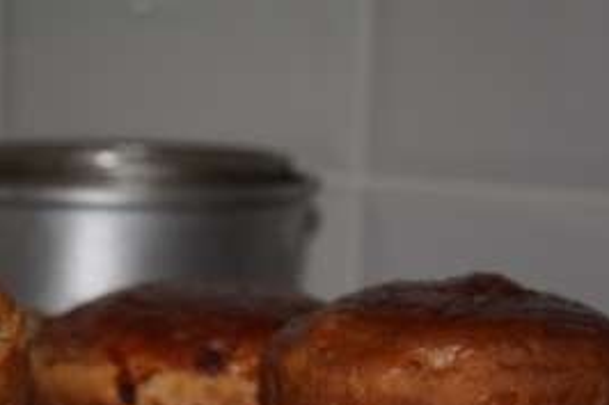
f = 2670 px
the domed bread top at x=172, y=326 → the stainless steel container at x=104, y=216 length (cm) = 12.9
the domed bread top at x=172, y=326 longest visible dimension (cm) = 9.9
